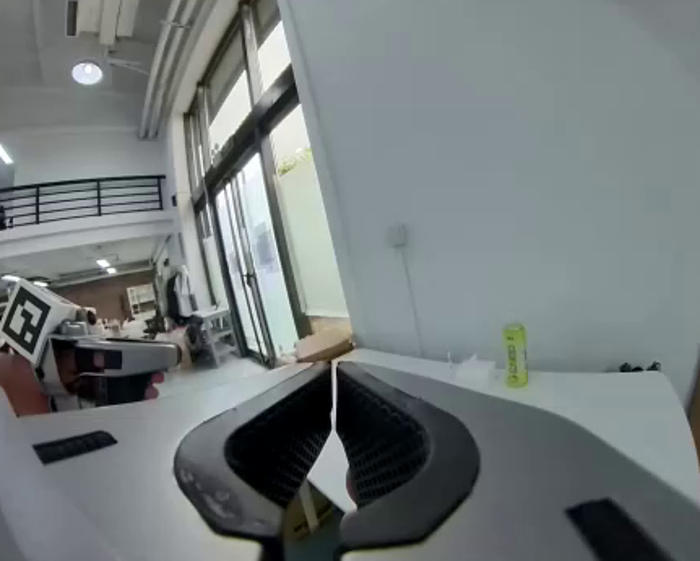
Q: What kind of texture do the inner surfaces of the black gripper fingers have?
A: A grid-like, bumpy texture
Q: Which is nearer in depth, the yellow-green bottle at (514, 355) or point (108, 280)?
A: the yellow-green bottle at (514, 355)
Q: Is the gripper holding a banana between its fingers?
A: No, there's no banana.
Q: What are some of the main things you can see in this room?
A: Gripper fingers, white table, tall windows, balcony railing, ceiling lights
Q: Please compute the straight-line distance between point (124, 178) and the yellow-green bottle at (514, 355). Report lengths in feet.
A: 19.2 feet
